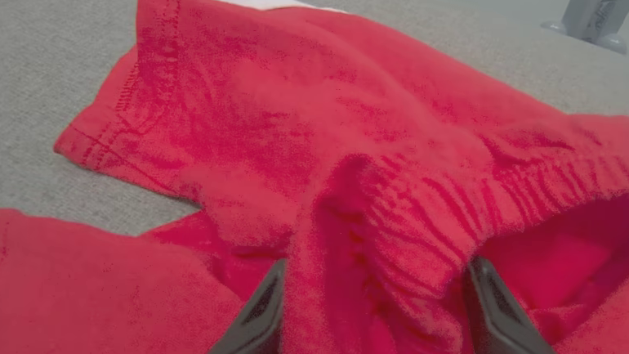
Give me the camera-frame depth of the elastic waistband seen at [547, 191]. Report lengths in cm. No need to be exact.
about 9 cm
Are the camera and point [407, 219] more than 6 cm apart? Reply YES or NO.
YES
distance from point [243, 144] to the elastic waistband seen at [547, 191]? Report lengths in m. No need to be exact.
about 0.10 m
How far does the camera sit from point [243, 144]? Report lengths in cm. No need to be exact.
about 15 cm
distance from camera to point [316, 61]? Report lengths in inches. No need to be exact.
about 6 in
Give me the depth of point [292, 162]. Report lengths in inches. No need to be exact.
about 6 in
